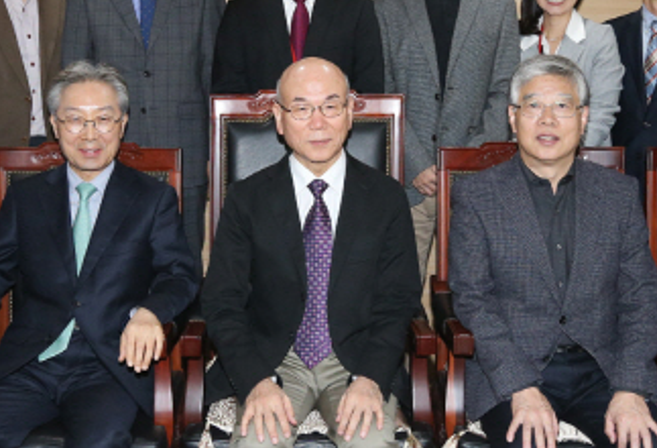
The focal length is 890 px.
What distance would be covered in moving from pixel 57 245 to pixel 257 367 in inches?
28.7

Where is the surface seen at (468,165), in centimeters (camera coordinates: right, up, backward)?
(48, 20, -305)

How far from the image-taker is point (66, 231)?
8.87ft

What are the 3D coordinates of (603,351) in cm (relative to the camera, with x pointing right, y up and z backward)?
(81, -37, -261)

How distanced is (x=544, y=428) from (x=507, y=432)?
98mm

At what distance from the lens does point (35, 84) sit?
3.53 m

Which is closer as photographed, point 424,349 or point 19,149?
point 424,349

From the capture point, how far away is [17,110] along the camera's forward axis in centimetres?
345

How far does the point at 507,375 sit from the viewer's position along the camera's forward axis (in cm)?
251

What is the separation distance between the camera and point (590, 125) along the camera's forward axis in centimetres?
343

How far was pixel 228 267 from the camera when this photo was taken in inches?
105

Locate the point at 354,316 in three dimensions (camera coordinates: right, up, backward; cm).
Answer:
(8, -27, -262)

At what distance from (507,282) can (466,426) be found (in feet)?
1.45

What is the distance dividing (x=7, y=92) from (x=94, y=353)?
4.29ft

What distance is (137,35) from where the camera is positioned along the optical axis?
11.2ft

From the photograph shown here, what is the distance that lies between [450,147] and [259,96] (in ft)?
2.28

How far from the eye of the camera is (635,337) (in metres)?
2.58

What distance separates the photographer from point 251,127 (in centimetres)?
313

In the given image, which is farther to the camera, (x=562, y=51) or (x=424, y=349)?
(x=562, y=51)

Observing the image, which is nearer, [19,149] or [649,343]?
[649,343]

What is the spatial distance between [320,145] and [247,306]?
54cm
